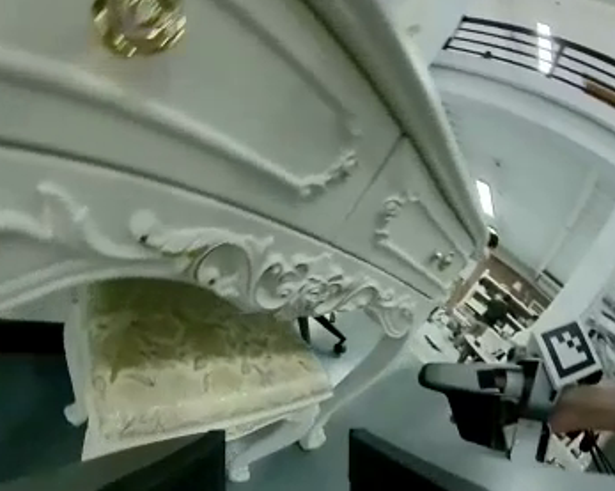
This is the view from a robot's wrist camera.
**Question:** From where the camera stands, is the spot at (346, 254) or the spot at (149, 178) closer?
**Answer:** the spot at (149, 178)

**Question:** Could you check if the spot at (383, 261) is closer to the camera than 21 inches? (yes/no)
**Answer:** yes

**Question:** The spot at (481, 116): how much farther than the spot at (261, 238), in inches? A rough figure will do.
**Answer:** ~97 inches

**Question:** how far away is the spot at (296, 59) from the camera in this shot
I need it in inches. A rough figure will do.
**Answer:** ~5 inches

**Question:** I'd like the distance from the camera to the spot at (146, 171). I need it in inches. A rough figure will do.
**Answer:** ~5 inches

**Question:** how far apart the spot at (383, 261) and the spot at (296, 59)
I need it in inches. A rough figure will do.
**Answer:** ~9 inches

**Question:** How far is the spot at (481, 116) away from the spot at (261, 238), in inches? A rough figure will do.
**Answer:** ~137 inches

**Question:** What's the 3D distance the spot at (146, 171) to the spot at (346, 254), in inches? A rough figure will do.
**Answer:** ~8 inches

